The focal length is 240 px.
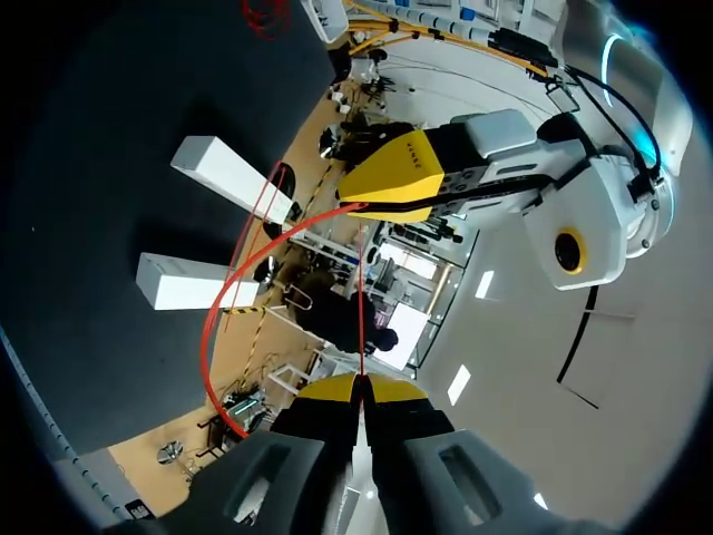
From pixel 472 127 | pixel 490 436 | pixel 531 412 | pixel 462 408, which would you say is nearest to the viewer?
pixel 472 127

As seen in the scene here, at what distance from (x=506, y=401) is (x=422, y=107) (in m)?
3.59

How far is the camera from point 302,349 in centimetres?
379.7

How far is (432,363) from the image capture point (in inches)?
209.32

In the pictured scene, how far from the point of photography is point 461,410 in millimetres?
2694

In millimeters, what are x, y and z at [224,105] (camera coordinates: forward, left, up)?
(312, 270, 327)

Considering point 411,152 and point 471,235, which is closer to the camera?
point 411,152

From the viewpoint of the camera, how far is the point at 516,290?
2.88 metres

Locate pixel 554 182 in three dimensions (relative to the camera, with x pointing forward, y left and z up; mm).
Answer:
(97, -114, 54)

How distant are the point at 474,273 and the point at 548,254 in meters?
6.24

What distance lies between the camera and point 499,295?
3.45 m

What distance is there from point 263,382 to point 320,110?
323.0 cm

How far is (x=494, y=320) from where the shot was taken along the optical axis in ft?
10.69

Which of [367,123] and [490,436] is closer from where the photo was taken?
[490,436]

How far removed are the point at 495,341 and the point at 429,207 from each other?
3.50m

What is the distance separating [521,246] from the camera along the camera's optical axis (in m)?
3.21

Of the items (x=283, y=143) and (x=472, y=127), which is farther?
(x=283, y=143)

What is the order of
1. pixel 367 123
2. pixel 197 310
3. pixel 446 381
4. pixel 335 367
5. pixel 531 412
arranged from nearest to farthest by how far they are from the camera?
pixel 197 310, pixel 531 412, pixel 367 123, pixel 446 381, pixel 335 367

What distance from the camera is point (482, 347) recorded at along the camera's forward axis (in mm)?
3197

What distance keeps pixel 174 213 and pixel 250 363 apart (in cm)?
242.7

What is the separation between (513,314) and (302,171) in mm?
3080

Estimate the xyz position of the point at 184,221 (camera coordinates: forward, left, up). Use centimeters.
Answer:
(36.5, 35.8, 10.4)

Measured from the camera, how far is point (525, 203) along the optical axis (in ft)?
0.43
